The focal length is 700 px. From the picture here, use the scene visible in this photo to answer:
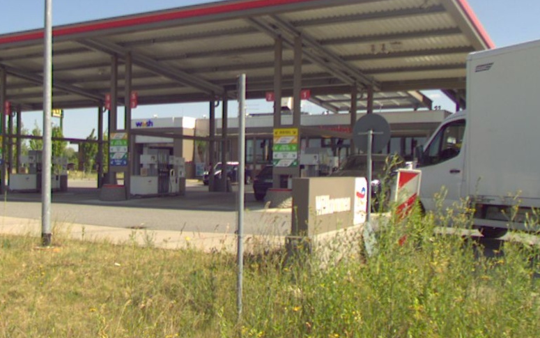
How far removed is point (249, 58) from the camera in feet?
93.3

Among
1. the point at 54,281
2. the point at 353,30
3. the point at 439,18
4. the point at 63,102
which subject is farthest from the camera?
the point at 63,102

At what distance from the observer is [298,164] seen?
78.2 feet

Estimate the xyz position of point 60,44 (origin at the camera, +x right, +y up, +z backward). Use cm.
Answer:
(-761, 446, -2463)

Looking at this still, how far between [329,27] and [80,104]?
20191mm

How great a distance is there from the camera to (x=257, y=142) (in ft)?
162

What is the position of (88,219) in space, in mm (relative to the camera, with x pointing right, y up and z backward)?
(-4719, -1300, -17693)

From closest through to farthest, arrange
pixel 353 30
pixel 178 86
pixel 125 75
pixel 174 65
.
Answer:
pixel 353 30 < pixel 174 65 < pixel 125 75 < pixel 178 86

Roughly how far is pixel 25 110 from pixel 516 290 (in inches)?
1534

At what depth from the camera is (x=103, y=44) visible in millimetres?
25387

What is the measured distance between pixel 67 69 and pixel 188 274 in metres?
25.6

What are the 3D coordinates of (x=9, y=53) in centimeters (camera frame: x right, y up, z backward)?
(-1086, 477, -2777)

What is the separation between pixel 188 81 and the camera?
31.1 meters

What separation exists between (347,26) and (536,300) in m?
19.0

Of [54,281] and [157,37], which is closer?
[54,281]

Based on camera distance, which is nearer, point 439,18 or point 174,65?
point 439,18

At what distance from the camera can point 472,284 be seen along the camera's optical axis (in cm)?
538

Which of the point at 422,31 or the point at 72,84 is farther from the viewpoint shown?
the point at 72,84

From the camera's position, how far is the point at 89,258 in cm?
818

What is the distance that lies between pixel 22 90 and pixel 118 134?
11028 mm

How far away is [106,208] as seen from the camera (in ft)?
76.3

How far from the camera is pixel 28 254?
836cm

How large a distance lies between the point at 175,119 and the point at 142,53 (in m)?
22.4
